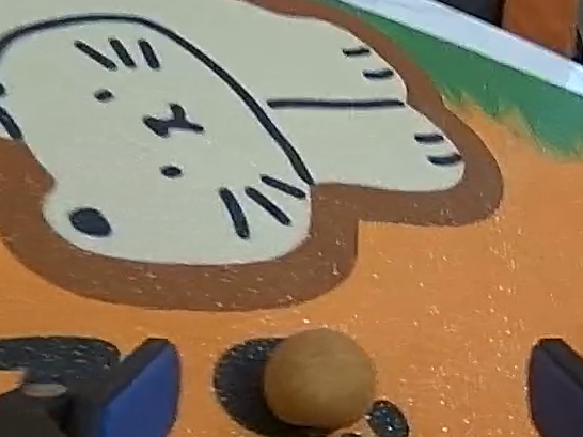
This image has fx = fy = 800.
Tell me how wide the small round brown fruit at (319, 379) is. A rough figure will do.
It's about 3 centimetres across.

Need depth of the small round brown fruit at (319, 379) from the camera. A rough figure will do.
Estimated at 19 centimetres.

